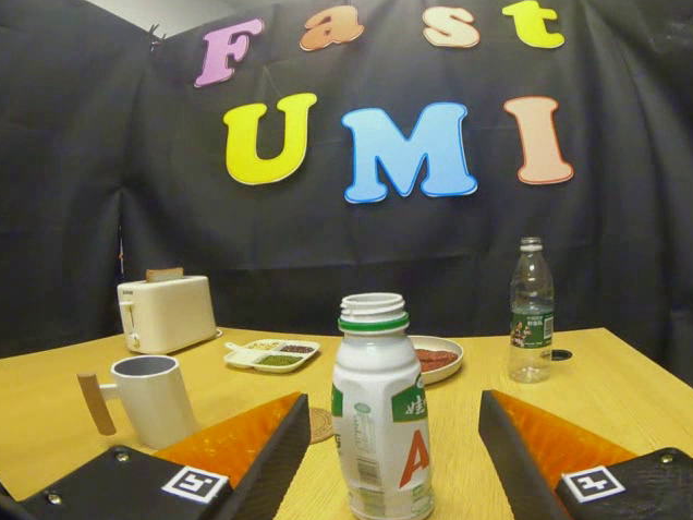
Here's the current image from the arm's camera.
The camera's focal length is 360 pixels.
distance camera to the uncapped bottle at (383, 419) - 17.3 centimetres
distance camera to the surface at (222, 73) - 116.4 centimetres
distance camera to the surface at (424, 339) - 56.4 centimetres
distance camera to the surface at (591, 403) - 31.2 centimetres
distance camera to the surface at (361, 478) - 18.1 centimetres
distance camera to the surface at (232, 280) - 111.0 centimetres
